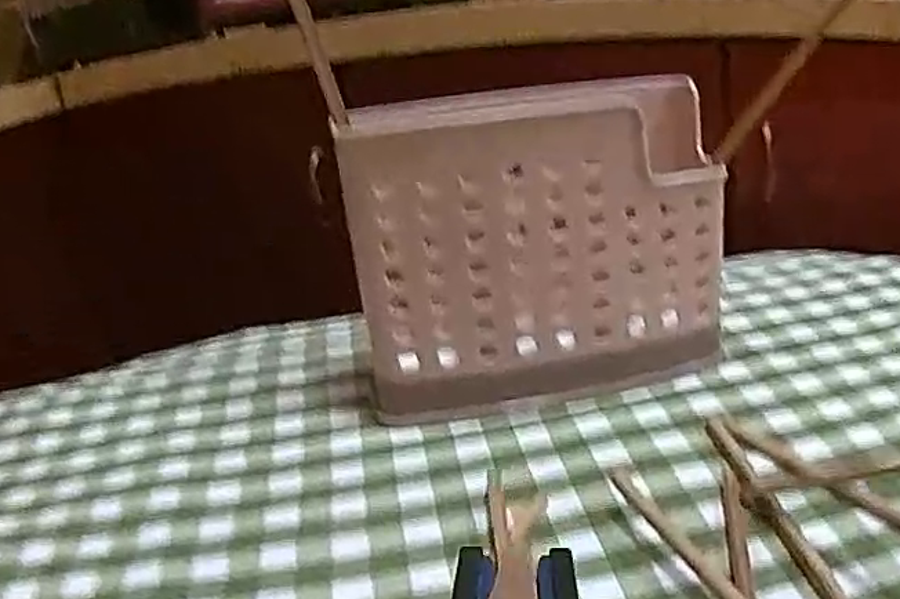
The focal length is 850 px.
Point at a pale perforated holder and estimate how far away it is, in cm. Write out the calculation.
Location: (539, 264)
Edge pixels: (356, 271), (724, 209)
Apparent size = √((724 - 356)² + (271 - 209)²) = 373 px
Real size ≈ 17.9 cm
Distance from the camera = focal length · real size / apparent size = 850 · 17.9 / 373 = 40.8 cm
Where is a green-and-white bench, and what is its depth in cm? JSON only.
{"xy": [35, 581], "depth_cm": 30.7}
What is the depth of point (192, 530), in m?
0.340
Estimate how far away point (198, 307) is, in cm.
91.5
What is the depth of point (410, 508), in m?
0.345
